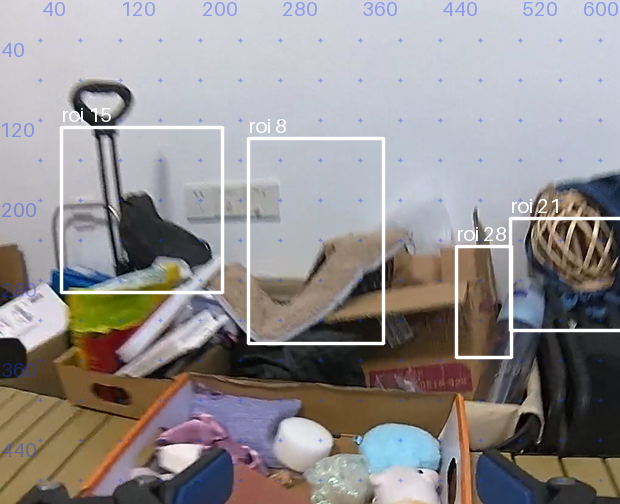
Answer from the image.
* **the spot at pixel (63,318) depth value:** 0.97 metres
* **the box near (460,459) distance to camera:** 0.35 metres
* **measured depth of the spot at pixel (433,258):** 0.90 metres
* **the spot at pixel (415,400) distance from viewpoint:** 0.46 metres
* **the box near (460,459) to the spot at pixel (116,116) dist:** 0.94 metres
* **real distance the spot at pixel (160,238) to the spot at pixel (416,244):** 0.55 metres
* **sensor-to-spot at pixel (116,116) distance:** 0.91 metres
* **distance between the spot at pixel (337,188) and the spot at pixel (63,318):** 0.72 metres
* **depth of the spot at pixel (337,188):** 1.04 metres
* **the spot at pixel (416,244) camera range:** 0.97 metres
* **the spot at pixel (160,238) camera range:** 0.94 metres
